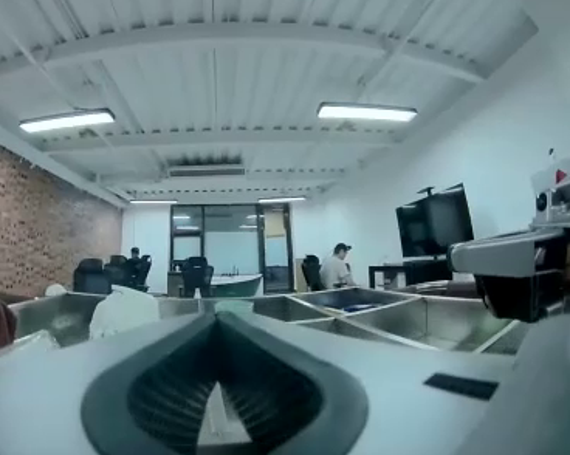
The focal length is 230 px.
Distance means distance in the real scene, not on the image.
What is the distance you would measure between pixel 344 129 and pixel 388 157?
123.3 centimetres

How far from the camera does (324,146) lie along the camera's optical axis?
438.4cm

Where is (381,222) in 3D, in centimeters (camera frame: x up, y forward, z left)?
(8.2, 484.5, -195.8)

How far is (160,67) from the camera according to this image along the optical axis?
1.942 m

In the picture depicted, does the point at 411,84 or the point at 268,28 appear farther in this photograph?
the point at 411,84

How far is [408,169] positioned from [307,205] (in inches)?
86.22

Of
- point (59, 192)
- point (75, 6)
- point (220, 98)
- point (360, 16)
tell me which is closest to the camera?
point (75, 6)

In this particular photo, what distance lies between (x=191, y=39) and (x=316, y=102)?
2.080 m

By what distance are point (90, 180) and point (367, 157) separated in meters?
6.291

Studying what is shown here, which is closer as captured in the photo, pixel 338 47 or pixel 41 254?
pixel 338 47

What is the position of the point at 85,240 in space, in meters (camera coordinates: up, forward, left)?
(-0.474, 4.343, 4.687)

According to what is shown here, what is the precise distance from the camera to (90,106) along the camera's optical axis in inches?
85.31

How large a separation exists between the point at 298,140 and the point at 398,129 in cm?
200.4

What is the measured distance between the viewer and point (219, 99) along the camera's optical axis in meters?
2.738

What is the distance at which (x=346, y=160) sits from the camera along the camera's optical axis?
5148 millimetres

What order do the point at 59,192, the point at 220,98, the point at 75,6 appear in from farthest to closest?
1. the point at 59,192
2. the point at 220,98
3. the point at 75,6

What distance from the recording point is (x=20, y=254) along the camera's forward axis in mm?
2330

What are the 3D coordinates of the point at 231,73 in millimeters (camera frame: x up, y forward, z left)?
(1774, 2303, 536)

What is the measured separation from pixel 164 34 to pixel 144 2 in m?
0.346

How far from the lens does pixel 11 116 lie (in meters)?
1.692

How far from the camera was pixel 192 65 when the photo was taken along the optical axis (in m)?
2.045

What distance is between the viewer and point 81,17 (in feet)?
3.432
